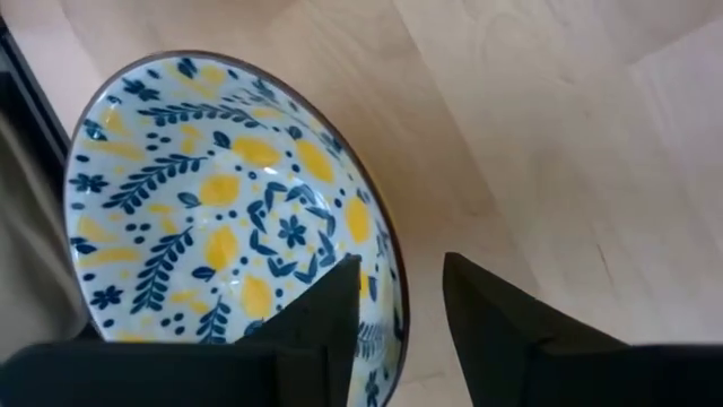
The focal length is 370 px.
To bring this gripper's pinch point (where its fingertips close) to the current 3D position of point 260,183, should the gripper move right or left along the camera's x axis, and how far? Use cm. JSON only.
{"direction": "left", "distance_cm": 5.0}

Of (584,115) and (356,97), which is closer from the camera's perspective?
(584,115)

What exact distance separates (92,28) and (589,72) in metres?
0.230

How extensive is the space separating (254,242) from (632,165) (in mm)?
133

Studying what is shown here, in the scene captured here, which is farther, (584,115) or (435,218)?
(435,218)

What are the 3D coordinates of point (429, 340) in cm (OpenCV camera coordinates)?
(2.7, 5.7, 15.0)

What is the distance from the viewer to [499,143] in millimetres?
121

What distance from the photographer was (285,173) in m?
0.135

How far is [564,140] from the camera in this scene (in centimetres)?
11.4

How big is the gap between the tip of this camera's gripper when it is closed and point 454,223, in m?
0.036

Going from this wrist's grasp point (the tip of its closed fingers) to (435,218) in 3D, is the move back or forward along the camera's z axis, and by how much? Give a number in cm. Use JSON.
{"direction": "forward", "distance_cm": 2.7}

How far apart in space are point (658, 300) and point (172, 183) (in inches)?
6.74

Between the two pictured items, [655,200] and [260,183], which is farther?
[260,183]

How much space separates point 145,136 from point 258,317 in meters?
0.081

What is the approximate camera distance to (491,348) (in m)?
0.073

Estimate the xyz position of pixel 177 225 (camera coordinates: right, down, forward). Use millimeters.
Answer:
(-74, 9, 143)

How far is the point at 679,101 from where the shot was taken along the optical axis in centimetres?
10.0

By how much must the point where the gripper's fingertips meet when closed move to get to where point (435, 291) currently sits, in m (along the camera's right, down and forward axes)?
(0.018, 0.016, 0.035)

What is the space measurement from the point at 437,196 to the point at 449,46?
0.051m

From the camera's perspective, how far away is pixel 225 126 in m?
0.124

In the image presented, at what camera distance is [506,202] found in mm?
125

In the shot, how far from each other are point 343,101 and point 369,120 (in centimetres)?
1.3

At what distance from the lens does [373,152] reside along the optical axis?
0.460ft

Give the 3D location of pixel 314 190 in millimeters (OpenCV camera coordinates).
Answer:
(-18, -5, 134)

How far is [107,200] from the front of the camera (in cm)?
12.8
